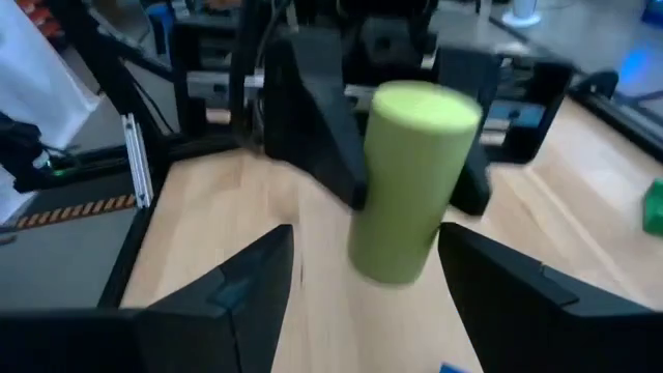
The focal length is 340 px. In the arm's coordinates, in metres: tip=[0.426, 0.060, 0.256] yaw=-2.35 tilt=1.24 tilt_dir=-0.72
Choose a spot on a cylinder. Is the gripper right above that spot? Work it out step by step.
Cylinder: pixel (408, 181)
Going straight down, the gripper lands at: (362, 241)
Error right in the picture ~ 0.016 m
Error up in the picture ~ 0.001 m
Picture right, in the arm's axes = (cos(yaw), sin(yaw)) = (cos(-2.35), sin(-2.35)) = (-0.703, -0.711)
Picture up, in the arm's axes = (-sin(yaw), cos(yaw)) = (0.711, -0.703)
Move = error right * picture right + error up * picture up = 0.016 * (-0.703, -0.711) + 0.001 * (0.711, -0.703) = (-0.011, -0.012) m
Goal = tip + move = (0.426, 0.060) + (-0.011, -0.012) = (0.415, 0.048) m
Length of the move = sqrt((-0.011)**2 + (-0.012)**2) = 0.016 m
Lined up (within 0.02 m)? 0.016 < 0.02, so yes
